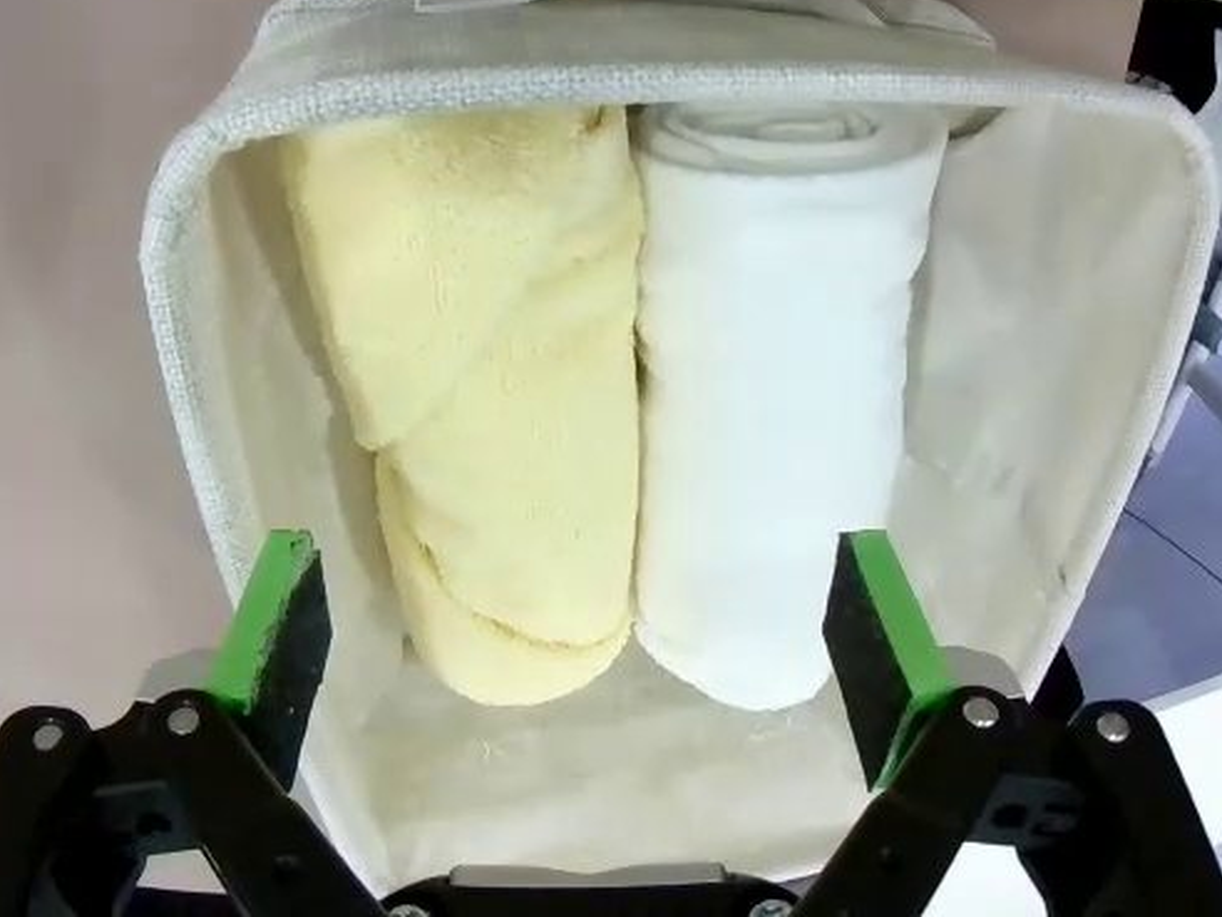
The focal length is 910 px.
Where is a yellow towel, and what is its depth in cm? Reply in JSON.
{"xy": [470, 239], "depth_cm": 17.2}
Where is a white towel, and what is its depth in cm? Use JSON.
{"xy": [791, 214], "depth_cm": 19.2}
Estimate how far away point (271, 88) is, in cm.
13.0
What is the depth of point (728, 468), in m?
0.23
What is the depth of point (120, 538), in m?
0.31
